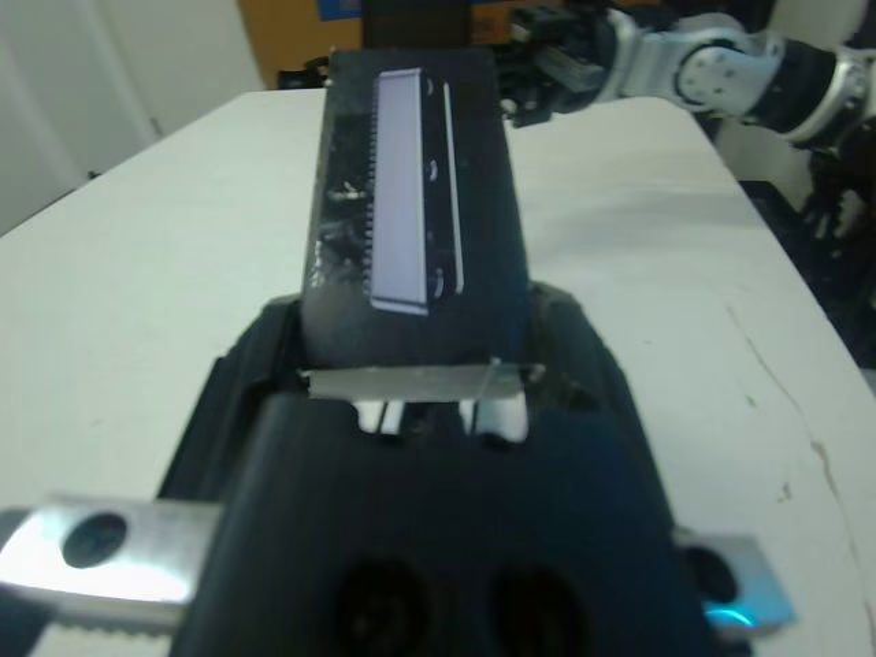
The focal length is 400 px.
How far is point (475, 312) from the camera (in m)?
0.091
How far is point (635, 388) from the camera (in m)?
0.223
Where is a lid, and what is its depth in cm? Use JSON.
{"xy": [412, 190], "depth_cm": 10.4}
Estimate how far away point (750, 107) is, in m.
0.288
